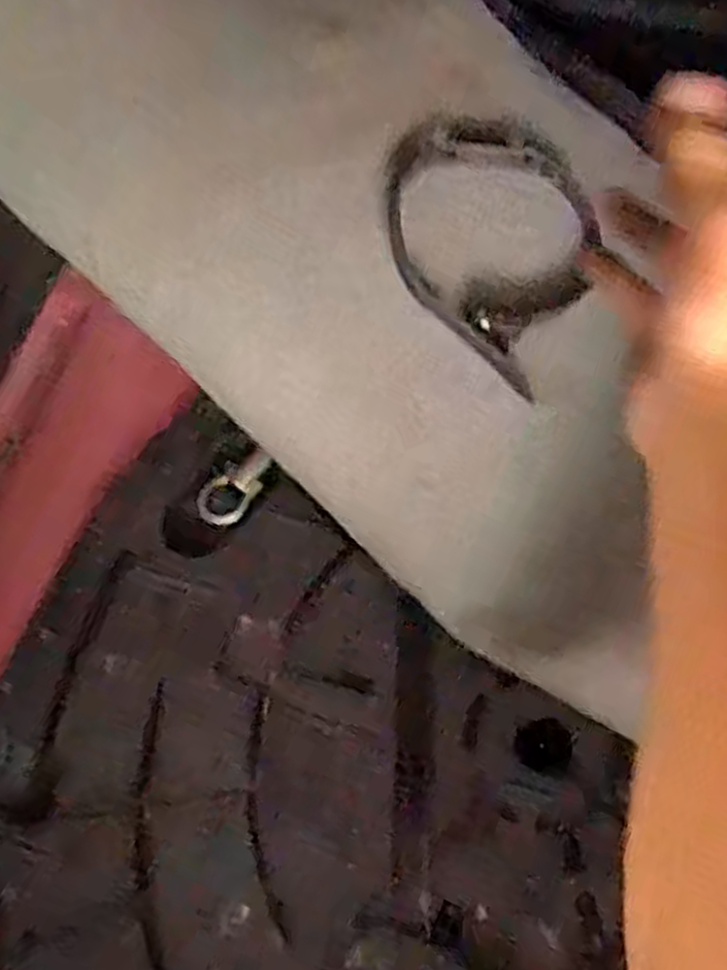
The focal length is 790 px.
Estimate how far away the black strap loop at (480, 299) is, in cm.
60.2
